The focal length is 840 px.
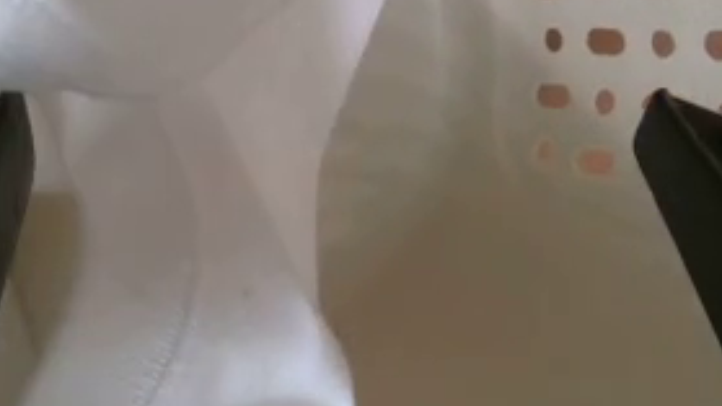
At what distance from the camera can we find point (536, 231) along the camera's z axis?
409 millimetres

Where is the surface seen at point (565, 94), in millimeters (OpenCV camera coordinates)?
(102, -55, 431)

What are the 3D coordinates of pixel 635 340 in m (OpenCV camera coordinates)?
(0.110, 0.055, 0.356)

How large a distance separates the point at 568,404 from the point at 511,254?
8.3 centimetres

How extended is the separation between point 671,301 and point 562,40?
0.14m

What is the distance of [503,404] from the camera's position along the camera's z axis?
0.35 m

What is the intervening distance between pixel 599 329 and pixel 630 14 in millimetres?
147

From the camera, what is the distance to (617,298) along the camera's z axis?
0.37 m

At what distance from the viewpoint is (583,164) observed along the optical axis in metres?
0.42

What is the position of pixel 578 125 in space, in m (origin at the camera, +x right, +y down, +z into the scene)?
(0.106, -0.039, 0.425)

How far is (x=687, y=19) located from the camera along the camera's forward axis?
1.239 feet

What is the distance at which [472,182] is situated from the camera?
44.5cm

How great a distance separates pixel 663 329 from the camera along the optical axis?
1.162ft

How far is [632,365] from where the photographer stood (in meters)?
0.35

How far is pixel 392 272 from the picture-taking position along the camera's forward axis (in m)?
0.43

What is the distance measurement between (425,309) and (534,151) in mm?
101
